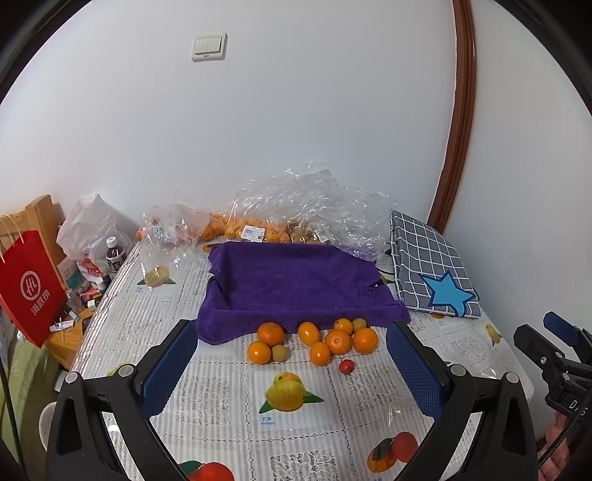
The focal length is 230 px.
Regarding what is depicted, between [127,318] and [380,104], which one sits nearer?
[127,318]

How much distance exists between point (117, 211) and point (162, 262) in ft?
1.210

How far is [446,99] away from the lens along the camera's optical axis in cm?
50.5

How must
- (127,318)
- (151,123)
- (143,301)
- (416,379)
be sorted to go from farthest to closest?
(151,123), (143,301), (127,318), (416,379)

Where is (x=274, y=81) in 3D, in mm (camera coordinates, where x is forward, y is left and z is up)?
(467, 48, 456)

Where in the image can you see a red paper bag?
(26, 289)

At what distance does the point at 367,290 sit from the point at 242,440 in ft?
1.206

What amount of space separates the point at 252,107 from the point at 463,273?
0.729 meters

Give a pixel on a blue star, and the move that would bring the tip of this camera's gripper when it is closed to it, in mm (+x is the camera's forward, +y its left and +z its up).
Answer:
(449, 293), offset (320, -378, -56)

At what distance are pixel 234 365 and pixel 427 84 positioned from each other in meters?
0.904

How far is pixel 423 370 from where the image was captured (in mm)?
70

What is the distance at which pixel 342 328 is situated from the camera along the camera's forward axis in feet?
1.154

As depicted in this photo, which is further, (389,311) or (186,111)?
(186,111)

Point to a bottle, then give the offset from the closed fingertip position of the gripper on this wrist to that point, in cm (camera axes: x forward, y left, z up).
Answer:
[115,255], offset (32.5, 45.5, 3.6)

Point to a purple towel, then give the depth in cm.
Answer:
[296, 281], 46.6 cm

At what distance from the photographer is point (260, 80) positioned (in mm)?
460

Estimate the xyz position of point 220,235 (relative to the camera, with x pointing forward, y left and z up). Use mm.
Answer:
(587, 193, 55)

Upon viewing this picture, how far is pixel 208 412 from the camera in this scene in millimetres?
227

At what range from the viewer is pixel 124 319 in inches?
12.47

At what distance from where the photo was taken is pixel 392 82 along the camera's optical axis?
1.586ft

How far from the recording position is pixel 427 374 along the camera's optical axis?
6.6cm
